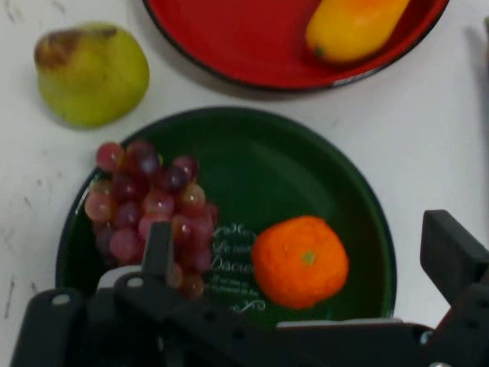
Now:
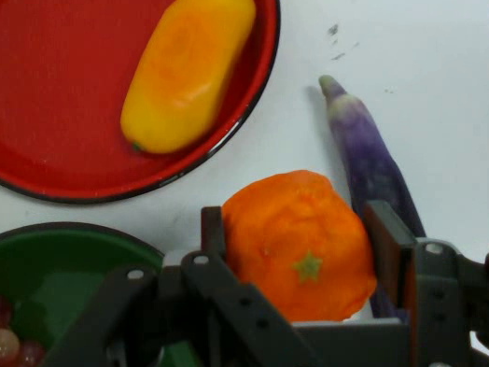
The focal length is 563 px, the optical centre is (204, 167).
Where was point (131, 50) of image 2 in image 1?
out of view
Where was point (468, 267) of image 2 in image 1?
on the gripper
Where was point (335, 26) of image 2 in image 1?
out of view
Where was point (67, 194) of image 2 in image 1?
[258, 82]
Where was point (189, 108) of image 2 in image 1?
[376, 23]
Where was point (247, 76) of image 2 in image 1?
[422, 6]
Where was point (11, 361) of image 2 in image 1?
[199, 209]
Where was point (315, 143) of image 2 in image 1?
[469, 76]
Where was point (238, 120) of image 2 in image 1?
[413, 42]
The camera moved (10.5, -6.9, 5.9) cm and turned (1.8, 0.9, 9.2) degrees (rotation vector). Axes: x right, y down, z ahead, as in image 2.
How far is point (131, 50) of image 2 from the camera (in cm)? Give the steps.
Same point in image 1: out of view, so can't triangulate
Depth by eye ≈ 39.7 cm
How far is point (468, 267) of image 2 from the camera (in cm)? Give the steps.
Same point in image 1: it moves with the camera, so can't triangulate
Depth by eye ≈ 14.5 cm
